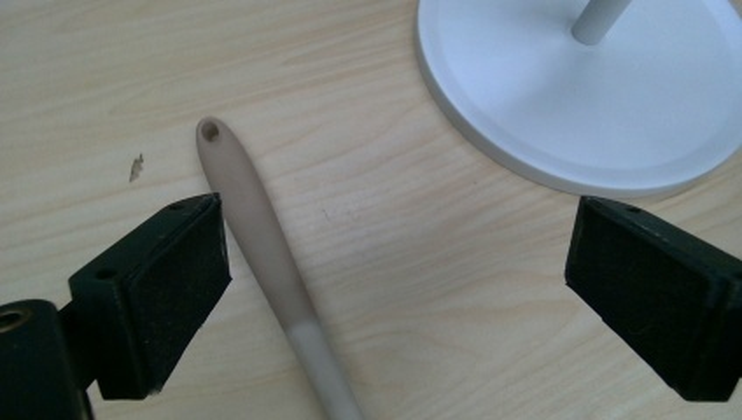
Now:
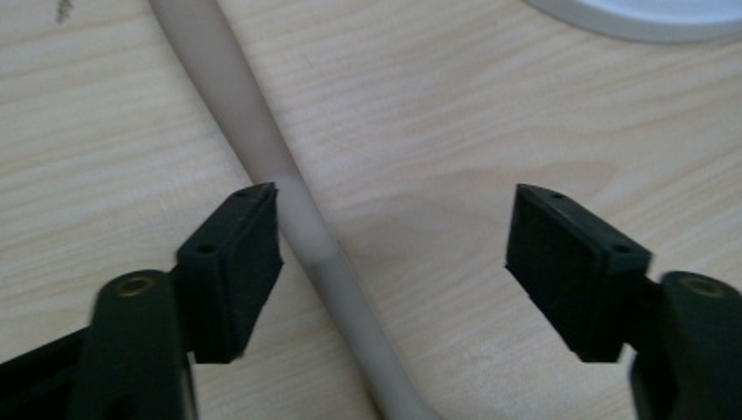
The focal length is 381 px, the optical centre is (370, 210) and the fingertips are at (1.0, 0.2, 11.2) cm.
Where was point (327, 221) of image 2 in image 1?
[337, 353]
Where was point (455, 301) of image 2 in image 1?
out of view
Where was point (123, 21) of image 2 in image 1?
[180, 180]
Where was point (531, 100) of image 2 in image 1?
[506, 247]
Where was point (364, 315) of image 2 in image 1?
out of view
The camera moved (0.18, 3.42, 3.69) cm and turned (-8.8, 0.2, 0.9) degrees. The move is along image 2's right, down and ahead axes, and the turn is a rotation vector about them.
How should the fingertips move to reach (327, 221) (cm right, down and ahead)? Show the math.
In image 1: (337, 353)
Lens distortion: small
With the camera's turn undone = (337, 353) rotated by (8.8, -0.2, -0.9) degrees = (339, 290)
Shift in y = 290 - 221 = 69 px
Pixels from centre = 290 - 210 = 80 px
Depth = (focal length · move down - pixels from centre · move ahead) / shift = (381 · 3.42 - 80 · 3.69) / 69 = (1303.02 - 295.2) / 69 = 1007.82 / 69 = 14.6 cm
Right of the camera = (x - centre x) · depth / focal length = (327 - 370) · 14.6 / 381 = -1.6 cm
Down from the camera = (y - centre y) · depth / focal length = (221 - 210) · 14.6 / 381 = 0.4 cm
From the fingertips = (right, down, depth) - fingertips = (-1.6, 0.4, 14.6) - (1.0, 0.2, 11.2) = (-2.6, 0.2, 3.4) cm
If I closed now, would that point be between the fingertips? no
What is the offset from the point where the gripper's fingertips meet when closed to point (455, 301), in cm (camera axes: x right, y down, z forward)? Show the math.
In image 1: out of view, so can't triangulate
Estimated depth ≈ 14.2 cm
Right of the camera = (x - centre x) · depth / focal length = (455 - 370) · 14.2 / 381 = 3.2 cm
Down from the camera = (y - centre y) · depth / focal length = (301 - 210) · 14.2 / 381 = 3.4 cm
From the fingertips = (right, down, depth) - fingertips = (3.2, 3.4, 14.2) - (1.0, 0.2, 11.2) = (2.2, 3.2, 3.0) cm
If I closed now, would that point be between the fingertips? no
